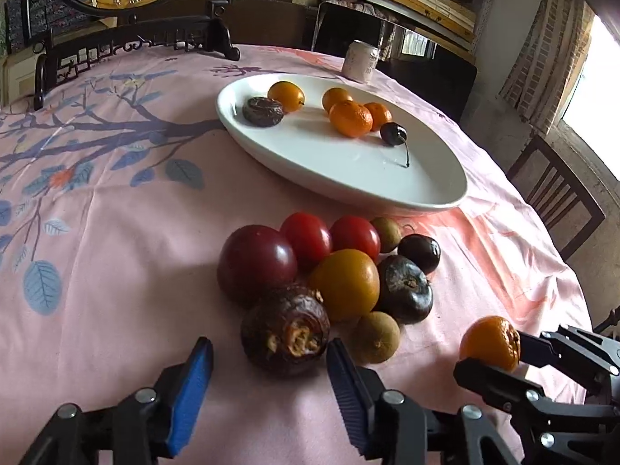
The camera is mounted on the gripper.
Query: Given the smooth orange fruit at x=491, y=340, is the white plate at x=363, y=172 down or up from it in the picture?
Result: up
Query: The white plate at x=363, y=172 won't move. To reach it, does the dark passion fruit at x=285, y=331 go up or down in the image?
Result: up
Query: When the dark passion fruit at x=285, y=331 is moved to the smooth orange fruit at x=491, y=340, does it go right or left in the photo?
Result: right
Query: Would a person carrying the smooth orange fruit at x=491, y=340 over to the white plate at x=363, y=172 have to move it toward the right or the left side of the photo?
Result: left
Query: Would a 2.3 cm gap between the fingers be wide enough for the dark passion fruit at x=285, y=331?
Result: no
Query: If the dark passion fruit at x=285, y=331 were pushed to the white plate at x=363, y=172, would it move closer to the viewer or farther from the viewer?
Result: farther
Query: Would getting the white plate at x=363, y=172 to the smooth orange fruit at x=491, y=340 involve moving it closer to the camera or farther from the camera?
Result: closer
